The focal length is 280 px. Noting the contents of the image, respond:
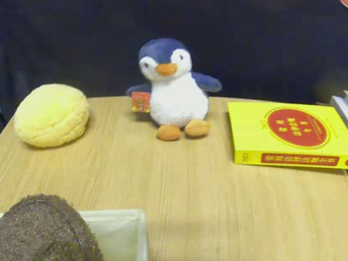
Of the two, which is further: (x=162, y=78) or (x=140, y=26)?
(x=140, y=26)

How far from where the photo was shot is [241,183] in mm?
493

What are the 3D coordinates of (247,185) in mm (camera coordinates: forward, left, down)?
(489, -137, 104)

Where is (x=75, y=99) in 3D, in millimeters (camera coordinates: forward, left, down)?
(568, 202, -82)

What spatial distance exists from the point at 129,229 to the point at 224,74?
0.620m

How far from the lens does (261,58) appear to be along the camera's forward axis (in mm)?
708

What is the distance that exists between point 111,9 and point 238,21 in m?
0.318

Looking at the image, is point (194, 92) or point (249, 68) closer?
point (194, 92)

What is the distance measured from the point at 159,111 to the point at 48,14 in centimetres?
47.9

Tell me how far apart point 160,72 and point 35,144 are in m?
0.314

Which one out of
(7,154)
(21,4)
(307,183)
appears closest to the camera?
(307,183)

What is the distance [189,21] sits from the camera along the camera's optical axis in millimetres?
675

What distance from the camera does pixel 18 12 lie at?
27.06 inches

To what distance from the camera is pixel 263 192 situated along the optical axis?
1.560 ft

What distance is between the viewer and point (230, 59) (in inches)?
28.61

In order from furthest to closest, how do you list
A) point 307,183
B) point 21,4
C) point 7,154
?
point 21,4 > point 7,154 > point 307,183

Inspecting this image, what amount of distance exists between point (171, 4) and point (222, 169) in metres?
0.476

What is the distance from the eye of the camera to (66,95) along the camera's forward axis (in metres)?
0.559

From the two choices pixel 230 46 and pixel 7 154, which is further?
pixel 230 46

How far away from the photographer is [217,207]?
1.467ft

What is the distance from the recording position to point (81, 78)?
84.6 centimetres

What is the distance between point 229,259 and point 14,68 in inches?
36.31

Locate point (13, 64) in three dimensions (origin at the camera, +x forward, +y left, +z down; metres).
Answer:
(0.838, 0.518, -0.297)
